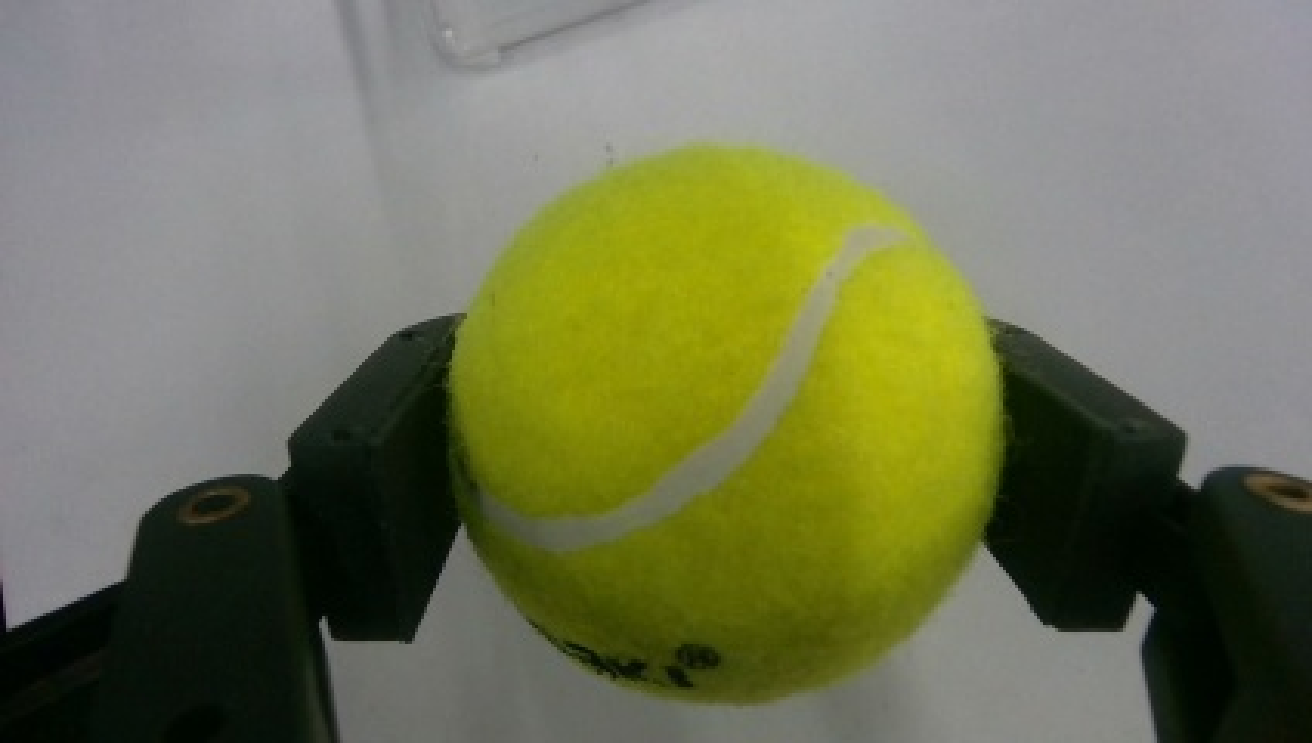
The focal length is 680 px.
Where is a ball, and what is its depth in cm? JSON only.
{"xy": [728, 419], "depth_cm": 6.6}
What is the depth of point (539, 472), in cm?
7.1
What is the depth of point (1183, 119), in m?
0.157
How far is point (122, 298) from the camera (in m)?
0.174
